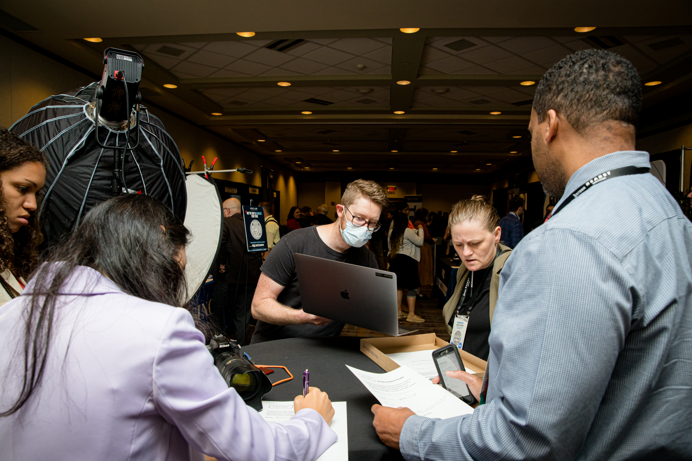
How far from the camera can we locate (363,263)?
2.05 m

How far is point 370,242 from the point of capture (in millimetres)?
6113

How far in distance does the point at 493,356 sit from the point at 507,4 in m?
3.46

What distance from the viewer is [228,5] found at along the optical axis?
3297mm

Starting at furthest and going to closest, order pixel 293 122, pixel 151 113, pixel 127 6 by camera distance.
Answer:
pixel 293 122
pixel 151 113
pixel 127 6

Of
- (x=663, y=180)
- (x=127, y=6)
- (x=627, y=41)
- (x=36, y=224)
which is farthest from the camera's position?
(x=663, y=180)

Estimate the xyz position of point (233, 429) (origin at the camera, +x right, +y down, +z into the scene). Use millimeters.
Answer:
(-219, 387, 741)

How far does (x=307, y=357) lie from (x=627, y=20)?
4.13m

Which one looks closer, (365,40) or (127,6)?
(127,6)

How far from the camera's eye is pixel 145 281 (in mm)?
788

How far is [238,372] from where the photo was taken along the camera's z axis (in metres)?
1.08

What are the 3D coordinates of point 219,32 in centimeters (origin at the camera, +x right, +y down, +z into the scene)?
(-126, -199, 381)

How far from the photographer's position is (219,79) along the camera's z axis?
5.38 meters

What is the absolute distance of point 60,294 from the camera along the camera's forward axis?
68 cm

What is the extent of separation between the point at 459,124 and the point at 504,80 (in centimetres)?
219

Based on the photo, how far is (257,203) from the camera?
10539mm

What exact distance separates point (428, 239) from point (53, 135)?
713 centimetres

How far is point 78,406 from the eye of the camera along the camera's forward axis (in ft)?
2.08

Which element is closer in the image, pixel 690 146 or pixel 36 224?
pixel 36 224

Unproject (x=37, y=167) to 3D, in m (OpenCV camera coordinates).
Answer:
(-0.93, -0.19, 1.15)

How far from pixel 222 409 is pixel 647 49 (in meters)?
5.58

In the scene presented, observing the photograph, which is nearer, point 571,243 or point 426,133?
point 571,243

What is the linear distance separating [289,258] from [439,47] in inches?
138
